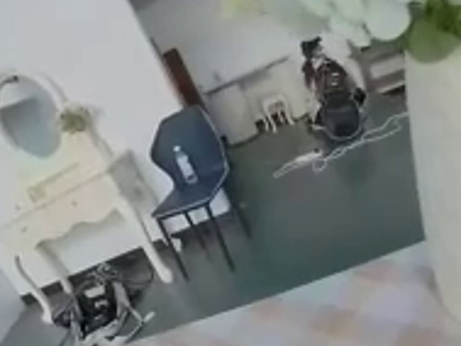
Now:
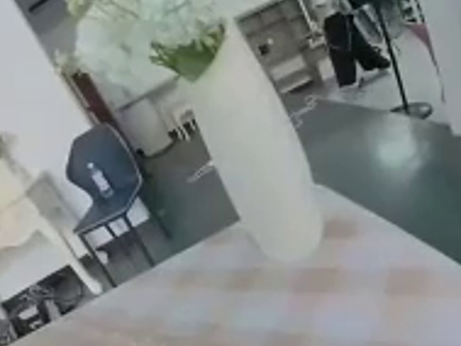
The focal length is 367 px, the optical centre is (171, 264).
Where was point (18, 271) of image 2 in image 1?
[90, 247]
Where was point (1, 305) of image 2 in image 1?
[68, 279]
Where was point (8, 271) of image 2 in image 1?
[80, 246]
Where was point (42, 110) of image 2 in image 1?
[131, 87]
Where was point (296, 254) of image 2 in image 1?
out of view
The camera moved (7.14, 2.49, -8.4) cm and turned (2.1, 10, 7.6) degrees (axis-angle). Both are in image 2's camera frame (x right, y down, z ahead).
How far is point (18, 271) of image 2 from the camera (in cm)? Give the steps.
Match in image 1: (90, 247)
Lens distortion: too large to triangulate
Depth ≈ 258.0 cm
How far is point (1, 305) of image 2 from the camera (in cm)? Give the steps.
Match in image 1: (68, 279)
Lens distortion: too large to triangulate
Depth ≈ 266.3 cm
